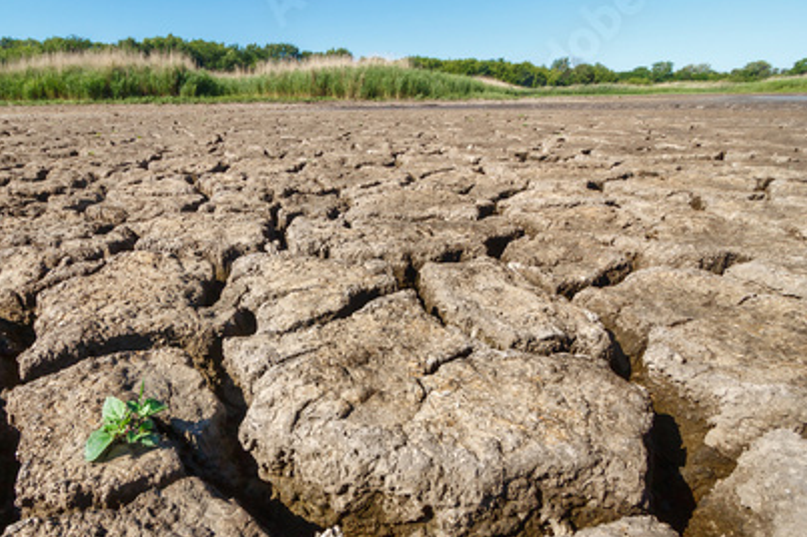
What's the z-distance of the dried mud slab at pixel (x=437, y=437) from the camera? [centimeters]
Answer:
44.2cm
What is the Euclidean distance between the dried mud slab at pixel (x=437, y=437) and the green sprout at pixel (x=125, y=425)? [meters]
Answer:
0.236m
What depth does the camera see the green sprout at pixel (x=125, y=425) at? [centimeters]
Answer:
44.0cm
